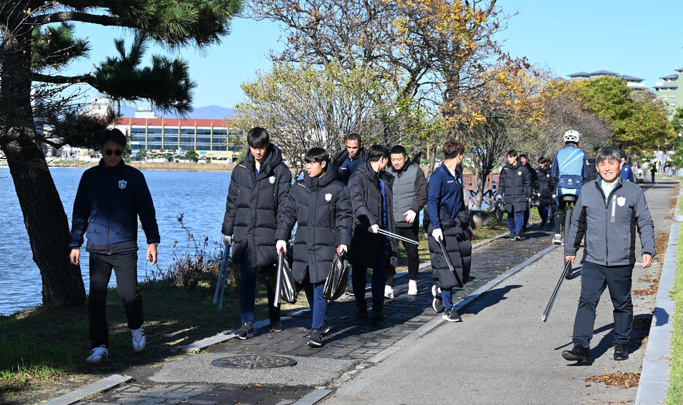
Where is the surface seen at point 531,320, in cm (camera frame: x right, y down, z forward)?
(215, 134, 839)

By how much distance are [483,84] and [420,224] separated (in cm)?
729

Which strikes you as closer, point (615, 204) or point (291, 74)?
point (615, 204)

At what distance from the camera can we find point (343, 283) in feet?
23.4

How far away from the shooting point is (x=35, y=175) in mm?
8602

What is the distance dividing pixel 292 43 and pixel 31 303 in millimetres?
8212

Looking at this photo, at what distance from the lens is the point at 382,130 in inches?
593

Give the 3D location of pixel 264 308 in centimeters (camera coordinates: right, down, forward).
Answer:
(-97, 133, 936)

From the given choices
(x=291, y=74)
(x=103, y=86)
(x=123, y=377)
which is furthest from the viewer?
(x=291, y=74)

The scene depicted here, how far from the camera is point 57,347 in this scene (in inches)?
267

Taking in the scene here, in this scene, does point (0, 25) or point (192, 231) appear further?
point (192, 231)

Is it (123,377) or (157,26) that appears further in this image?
(157,26)

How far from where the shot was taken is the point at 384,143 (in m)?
15.9

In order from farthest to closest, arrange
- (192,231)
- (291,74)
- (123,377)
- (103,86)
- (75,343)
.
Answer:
(192,231) > (291,74) > (103,86) > (75,343) > (123,377)

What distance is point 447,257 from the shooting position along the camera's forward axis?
8453mm

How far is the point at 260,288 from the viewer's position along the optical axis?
11.1 m

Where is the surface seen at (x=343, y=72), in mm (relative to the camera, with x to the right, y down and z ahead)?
(39, -2543, 14562)

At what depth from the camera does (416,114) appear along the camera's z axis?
52.9 ft

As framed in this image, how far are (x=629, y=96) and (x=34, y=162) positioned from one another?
6825 centimetres

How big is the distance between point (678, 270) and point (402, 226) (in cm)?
410

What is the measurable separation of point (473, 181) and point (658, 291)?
2541cm

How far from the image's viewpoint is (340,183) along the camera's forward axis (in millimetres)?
7316

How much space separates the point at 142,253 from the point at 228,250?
12.2 m
